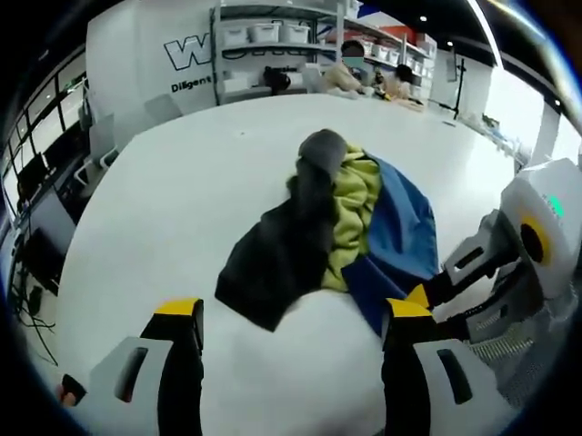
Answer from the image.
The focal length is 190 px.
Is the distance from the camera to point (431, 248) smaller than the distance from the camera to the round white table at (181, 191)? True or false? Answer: True.
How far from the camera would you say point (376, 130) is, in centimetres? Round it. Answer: 51 cm.
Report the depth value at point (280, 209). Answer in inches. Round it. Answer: 8 in.
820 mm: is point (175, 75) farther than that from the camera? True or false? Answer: True.
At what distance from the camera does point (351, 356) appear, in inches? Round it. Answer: 5 in.
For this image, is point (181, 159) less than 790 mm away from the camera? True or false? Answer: True.
